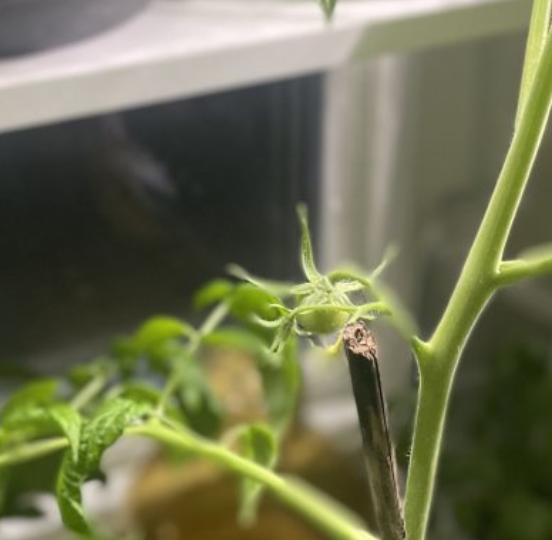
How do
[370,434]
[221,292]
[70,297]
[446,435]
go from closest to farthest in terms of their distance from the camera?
[370,434]
[221,292]
[70,297]
[446,435]

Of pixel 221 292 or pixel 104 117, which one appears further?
pixel 104 117

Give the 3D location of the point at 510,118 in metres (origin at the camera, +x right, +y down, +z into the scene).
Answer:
(0.15, -0.10, 0.68)

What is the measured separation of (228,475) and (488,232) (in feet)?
2.10

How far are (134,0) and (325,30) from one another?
0.11 metres

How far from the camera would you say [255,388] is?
89 cm

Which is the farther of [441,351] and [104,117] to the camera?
[104,117]

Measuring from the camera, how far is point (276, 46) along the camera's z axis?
613 mm

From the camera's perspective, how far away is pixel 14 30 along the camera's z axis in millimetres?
560

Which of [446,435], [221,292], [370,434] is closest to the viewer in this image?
[370,434]

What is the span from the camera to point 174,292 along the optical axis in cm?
76

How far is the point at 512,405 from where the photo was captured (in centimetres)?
88

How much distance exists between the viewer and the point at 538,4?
355mm

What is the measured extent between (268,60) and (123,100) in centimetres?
9

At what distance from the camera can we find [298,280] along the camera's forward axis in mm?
765

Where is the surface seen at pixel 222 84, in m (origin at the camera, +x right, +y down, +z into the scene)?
(-0.03, -0.11, 0.61)

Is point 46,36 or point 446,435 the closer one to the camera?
point 46,36

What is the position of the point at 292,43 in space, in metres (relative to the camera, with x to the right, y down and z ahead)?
(0.01, -0.13, 0.62)

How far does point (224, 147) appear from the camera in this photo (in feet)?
2.39

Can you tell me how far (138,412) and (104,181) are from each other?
1.10ft

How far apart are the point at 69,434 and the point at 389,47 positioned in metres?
0.36

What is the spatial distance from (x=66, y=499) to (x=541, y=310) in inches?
24.7

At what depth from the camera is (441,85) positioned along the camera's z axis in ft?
2.53
